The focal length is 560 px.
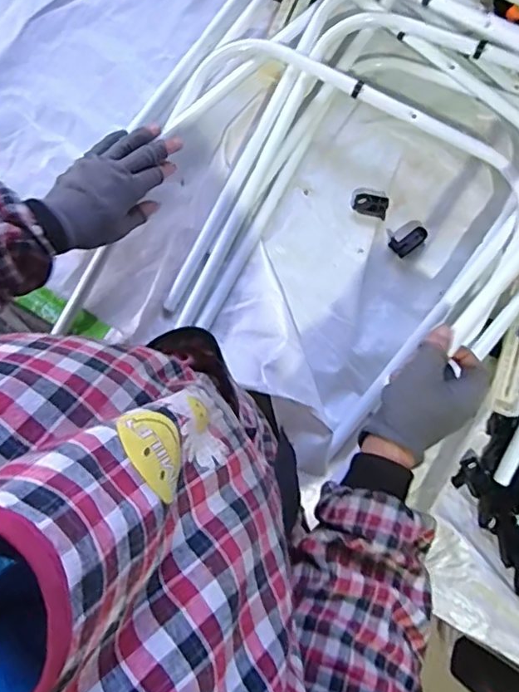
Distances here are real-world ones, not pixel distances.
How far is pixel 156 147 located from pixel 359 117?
26.7 centimetres

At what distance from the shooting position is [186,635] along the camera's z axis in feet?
0.678

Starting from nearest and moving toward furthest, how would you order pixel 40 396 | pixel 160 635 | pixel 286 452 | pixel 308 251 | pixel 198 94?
pixel 160 635 < pixel 40 396 < pixel 286 452 < pixel 198 94 < pixel 308 251

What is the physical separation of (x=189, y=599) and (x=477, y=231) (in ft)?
1.957

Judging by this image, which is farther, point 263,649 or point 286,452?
point 286,452

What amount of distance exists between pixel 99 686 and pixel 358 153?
631 mm

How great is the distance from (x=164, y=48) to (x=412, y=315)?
1.500 feet

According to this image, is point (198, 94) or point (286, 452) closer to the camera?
point (286, 452)

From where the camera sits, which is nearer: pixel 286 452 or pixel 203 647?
pixel 203 647

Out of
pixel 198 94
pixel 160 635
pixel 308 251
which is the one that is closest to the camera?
pixel 160 635

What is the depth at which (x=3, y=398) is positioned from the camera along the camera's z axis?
219mm

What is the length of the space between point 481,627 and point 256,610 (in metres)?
0.491

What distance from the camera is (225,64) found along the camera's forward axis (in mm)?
615

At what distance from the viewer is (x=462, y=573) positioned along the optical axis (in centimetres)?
63.1

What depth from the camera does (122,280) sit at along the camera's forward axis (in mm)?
664

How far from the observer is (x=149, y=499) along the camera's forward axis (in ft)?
0.651

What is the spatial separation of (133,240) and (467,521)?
0.500m

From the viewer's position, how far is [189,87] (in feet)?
2.018

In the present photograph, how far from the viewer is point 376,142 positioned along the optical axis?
26.82 inches

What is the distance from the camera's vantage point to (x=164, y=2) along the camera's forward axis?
69.2 cm

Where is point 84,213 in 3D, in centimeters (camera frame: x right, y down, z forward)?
(-17.0, -12.9, 53.2)

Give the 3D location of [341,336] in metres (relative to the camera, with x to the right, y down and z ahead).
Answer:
(0.097, -0.013, 0.672)

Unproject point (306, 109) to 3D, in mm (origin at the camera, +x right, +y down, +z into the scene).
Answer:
(55, -282, 648)
